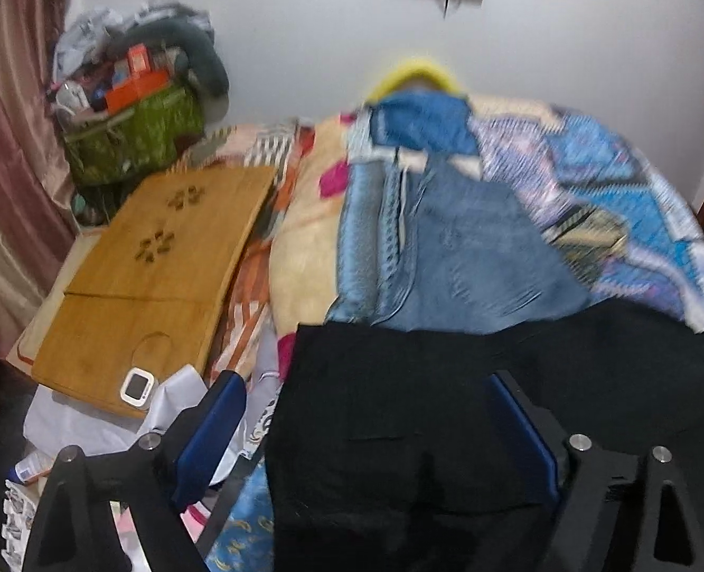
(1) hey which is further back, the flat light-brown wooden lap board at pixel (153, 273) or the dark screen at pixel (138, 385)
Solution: The flat light-brown wooden lap board.
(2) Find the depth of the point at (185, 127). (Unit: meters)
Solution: 1.138 m.
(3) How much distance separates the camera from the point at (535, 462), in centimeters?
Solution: 6.5 cm.
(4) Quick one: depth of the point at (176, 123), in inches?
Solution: 41.8 in.
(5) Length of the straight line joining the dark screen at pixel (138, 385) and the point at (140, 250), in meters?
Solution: 0.256 m.
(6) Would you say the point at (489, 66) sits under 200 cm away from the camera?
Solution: Yep.
